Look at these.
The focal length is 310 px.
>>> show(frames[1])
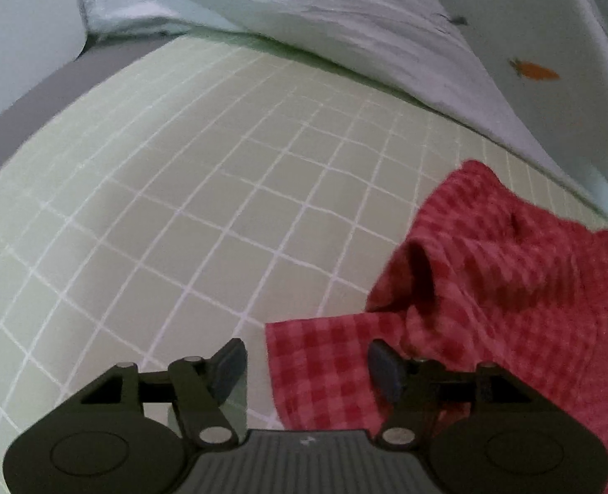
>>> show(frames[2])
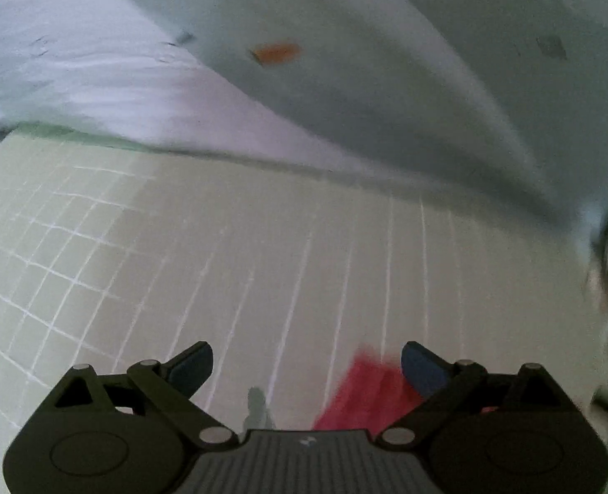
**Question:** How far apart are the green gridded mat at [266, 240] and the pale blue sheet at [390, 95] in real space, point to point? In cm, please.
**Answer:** about 19.5 cm

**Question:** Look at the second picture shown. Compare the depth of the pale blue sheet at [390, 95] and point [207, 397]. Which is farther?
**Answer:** the pale blue sheet at [390, 95]

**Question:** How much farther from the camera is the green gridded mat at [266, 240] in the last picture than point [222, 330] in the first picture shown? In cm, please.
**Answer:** 10.2 cm

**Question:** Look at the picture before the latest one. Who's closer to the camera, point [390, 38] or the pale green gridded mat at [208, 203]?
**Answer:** the pale green gridded mat at [208, 203]

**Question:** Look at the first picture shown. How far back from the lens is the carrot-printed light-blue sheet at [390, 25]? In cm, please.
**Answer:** about 29.3 cm

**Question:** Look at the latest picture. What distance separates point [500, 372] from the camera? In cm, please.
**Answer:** about 22.2 cm

